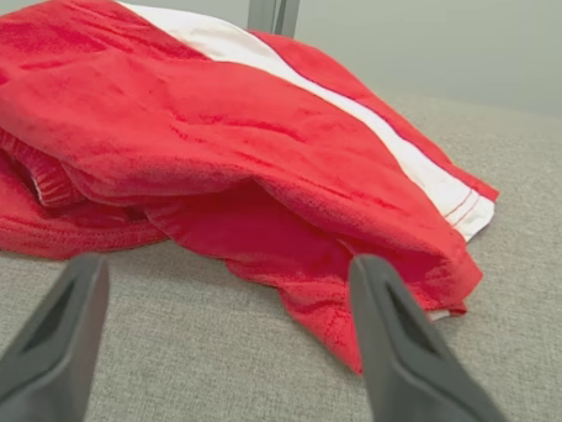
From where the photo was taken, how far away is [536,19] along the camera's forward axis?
2.455ft

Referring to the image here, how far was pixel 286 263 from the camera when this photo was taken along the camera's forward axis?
0.250m

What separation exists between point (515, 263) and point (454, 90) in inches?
21.42

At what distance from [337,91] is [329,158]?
0.074m

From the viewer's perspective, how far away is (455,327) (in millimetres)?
258

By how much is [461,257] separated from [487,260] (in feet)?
0.189

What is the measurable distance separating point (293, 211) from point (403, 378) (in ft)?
0.590

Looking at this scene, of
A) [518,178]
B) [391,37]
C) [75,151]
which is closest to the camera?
[75,151]

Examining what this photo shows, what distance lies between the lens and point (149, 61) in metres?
0.285

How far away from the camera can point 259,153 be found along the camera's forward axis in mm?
259

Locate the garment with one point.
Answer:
(184, 138)

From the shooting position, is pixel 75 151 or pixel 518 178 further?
pixel 518 178

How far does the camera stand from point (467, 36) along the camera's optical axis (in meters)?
0.768

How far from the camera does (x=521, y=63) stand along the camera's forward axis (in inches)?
30.48

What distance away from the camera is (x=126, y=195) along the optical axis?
0.235 metres

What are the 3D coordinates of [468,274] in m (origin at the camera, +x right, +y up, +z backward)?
(0.072, -0.025, -0.243)

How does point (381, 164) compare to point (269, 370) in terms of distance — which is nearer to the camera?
point (269, 370)

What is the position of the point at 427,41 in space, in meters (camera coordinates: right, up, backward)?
(0.176, 0.206, -0.777)
